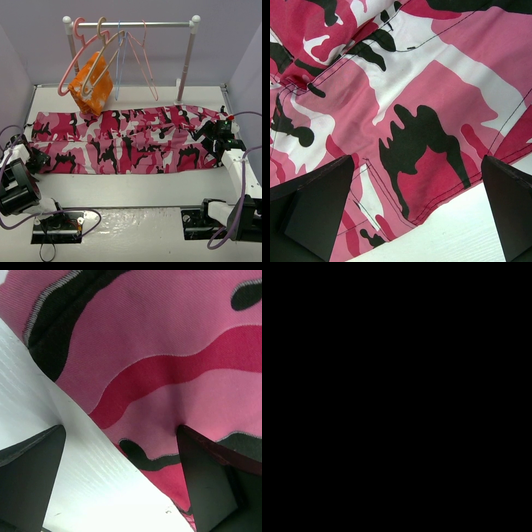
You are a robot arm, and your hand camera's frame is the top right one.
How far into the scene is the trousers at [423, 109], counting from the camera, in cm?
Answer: 23
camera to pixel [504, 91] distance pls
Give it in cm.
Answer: 19
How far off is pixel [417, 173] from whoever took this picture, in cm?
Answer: 24
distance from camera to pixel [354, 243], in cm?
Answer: 32
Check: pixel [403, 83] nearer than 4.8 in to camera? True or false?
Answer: False
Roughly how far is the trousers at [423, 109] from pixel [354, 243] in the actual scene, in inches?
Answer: 9
